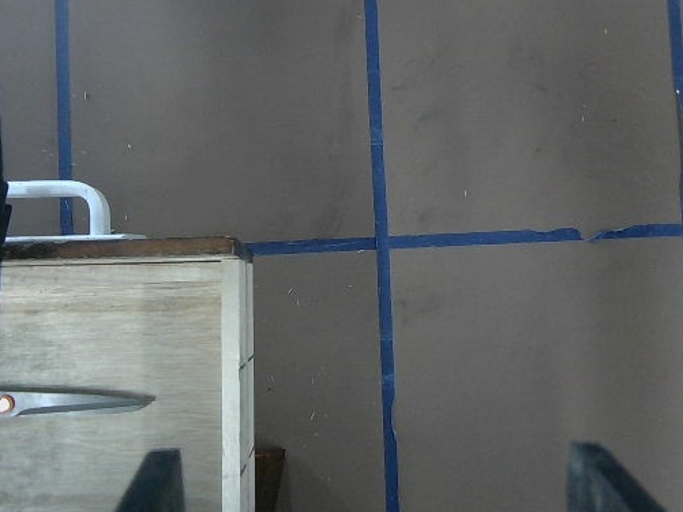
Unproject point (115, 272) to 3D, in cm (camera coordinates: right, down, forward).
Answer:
(-12.8, 0.9, 35.6)

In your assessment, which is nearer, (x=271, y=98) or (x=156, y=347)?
(x=156, y=347)

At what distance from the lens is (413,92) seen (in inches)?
19.07

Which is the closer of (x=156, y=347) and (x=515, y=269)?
(x=156, y=347)

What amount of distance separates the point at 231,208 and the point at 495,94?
0.221 meters

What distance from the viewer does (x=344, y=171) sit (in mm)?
484

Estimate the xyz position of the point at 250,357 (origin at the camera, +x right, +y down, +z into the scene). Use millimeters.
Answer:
(-52, 57, 360)

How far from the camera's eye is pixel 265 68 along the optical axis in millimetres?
480

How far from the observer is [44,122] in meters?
0.475

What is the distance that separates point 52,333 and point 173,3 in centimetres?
26.7

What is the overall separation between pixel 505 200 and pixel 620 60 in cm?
14.0

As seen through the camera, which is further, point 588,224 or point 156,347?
point 588,224

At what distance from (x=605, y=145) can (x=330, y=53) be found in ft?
0.732

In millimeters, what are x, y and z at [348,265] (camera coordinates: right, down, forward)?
(5, 7, 486)

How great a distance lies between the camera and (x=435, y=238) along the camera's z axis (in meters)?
0.488

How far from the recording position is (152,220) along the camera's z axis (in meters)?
0.480

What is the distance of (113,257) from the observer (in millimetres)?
314

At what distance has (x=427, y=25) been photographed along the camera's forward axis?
48.4 centimetres

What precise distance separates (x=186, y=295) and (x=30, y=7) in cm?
28.4

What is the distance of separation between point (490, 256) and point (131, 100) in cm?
30.0

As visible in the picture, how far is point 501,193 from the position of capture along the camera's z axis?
0.489 m
